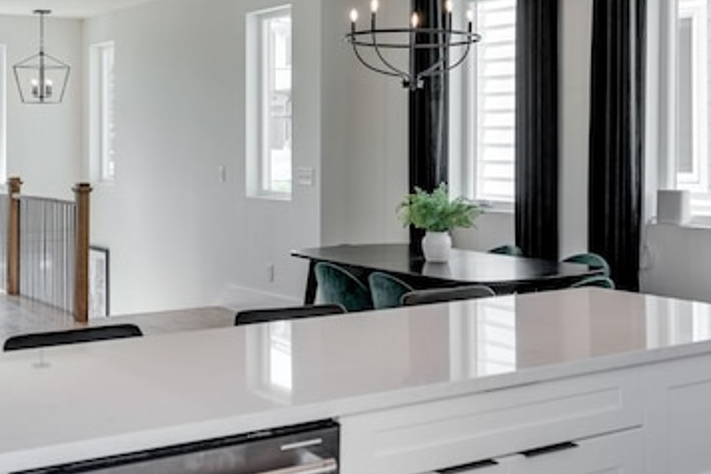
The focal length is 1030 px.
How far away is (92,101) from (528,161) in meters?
6.61

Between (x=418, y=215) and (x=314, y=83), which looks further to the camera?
(x=314, y=83)

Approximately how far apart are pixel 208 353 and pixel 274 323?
1.38 ft

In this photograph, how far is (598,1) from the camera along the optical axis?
5.35 meters

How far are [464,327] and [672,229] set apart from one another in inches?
119

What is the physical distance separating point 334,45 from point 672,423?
530 cm

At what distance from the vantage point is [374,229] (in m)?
7.45

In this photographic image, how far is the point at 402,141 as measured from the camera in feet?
23.7

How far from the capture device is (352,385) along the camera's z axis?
6.46 ft

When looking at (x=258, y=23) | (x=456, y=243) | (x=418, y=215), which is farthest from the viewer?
(x=258, y=23)

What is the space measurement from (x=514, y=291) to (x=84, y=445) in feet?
9.97

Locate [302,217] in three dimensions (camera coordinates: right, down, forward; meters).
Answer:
(-0.39, -0.15, 7.56)

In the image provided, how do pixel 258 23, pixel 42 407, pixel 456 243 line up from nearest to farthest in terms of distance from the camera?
pixel 42 407 < pixel 456 243 < pixel 258 23

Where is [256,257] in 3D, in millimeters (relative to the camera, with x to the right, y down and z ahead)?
(-779, 154, 8192)

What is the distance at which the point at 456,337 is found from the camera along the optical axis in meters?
2.48

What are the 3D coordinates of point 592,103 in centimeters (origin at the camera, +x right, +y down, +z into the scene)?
(127, -72, 543)

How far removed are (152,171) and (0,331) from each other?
2713 millimetres

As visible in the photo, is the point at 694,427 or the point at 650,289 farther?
the point at 650,289

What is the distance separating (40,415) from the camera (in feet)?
5.78

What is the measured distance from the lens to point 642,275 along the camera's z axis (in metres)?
5.45

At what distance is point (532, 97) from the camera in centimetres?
588

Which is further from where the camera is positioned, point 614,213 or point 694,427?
point 614,213

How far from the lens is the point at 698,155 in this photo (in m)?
5.22
